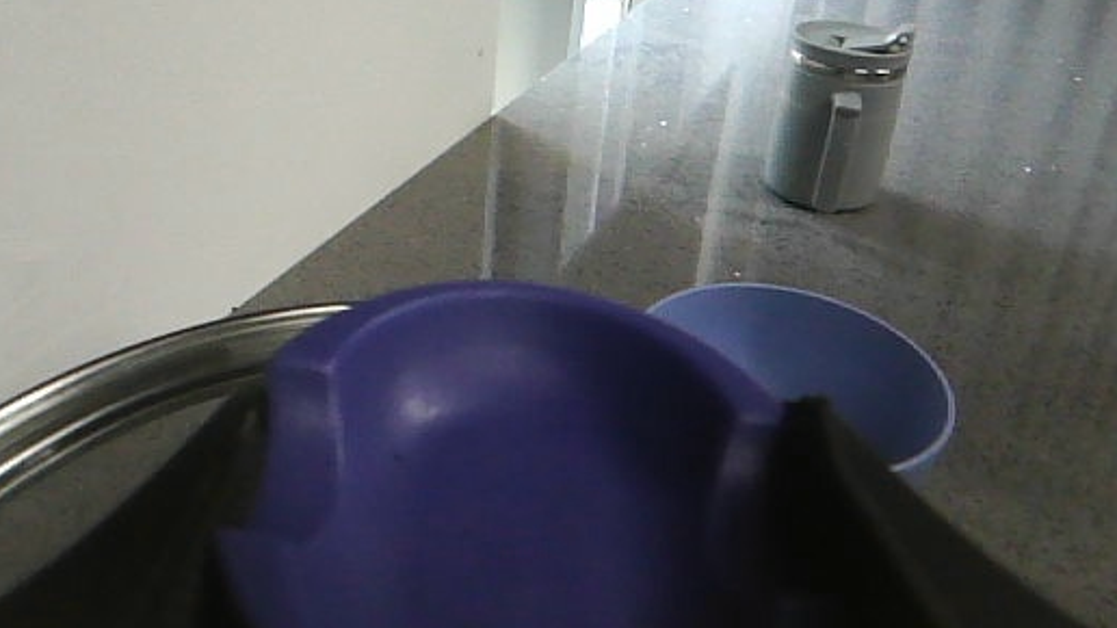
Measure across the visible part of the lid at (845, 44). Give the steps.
True span ≈ 8.0 cm
Endpoints: (793, 41), (909, 49)
Span in pixels = √((909 - 793)² + (49 - 41)²) = 116 px
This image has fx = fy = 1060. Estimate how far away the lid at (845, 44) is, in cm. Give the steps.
Distance = focal length × true span / span in pixels = 1060 × 8.0 / 116 = 73.1 cm
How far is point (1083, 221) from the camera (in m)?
0.807
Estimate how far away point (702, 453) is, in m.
0.119
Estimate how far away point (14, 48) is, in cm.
41.6
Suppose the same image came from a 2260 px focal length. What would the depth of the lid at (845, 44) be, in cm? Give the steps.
Distance = focal length × true span / span in pixels = 2260 × 8.0 / 116 = 155.9 cm
